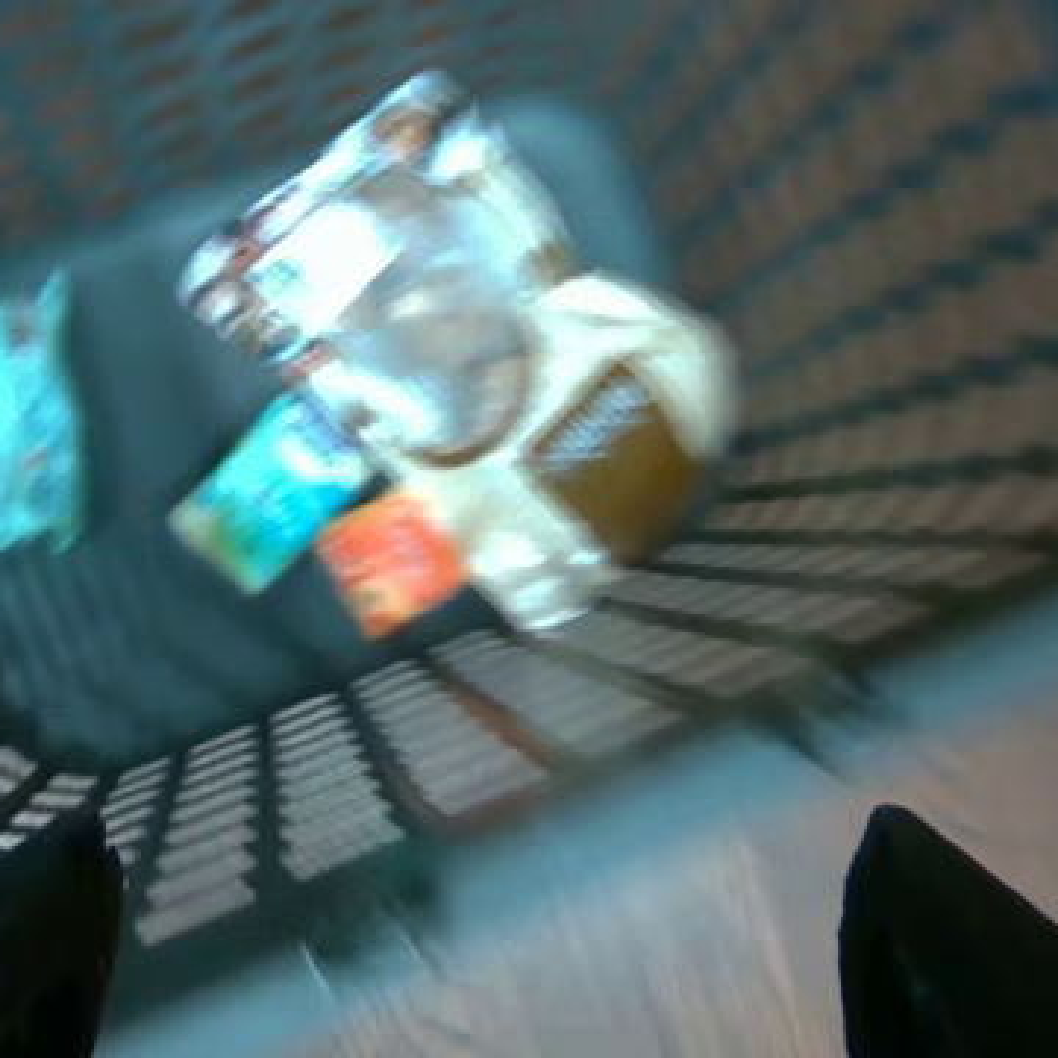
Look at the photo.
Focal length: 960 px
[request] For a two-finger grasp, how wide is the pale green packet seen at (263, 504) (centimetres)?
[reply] 4.9 centimetres
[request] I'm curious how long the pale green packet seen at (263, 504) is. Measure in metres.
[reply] 0.077 metres
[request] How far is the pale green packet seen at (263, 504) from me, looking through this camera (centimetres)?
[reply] 40.2 centimetres
